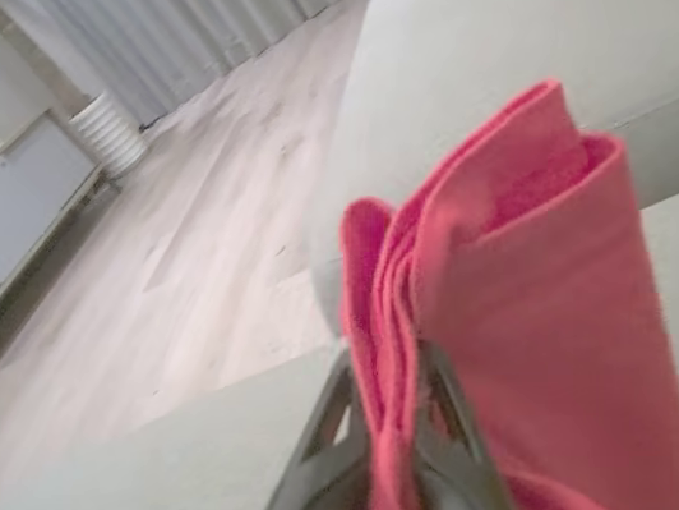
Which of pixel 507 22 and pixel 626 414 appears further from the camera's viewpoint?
pixel 507 22

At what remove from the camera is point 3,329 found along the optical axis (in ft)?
8.602

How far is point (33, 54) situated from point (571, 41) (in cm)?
338.6

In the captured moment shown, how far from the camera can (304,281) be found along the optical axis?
1.406m

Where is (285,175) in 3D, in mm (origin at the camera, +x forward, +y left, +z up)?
(2002, 165, 242)

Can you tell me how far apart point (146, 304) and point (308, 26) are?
2.229 m

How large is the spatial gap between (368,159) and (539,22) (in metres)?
0.248

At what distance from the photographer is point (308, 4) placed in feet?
12.265

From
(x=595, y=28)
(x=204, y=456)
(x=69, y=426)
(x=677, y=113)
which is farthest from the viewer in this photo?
(x=69, y=426)

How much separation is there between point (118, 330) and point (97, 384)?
0.237 metres

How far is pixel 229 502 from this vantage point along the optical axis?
1.244ft

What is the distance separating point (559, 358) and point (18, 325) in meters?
2.785

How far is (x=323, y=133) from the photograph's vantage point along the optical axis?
2.094 meters

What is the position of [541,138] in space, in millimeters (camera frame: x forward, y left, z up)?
(124, -40, 23)

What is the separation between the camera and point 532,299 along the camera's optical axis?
0.120 metres

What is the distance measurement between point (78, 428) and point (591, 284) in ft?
5.352

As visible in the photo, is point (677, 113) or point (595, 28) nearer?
point (677, 113)

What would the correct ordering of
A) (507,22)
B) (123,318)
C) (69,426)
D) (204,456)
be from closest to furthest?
(204,456) < (507,22) < (69,426) < (123,318)

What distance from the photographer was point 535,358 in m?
0.123

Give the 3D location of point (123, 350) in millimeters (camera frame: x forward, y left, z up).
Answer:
(1733, 584, -262)

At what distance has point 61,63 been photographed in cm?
371.5

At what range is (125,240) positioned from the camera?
2.558 m

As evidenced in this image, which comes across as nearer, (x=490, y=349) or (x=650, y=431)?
(x=490, y=349)
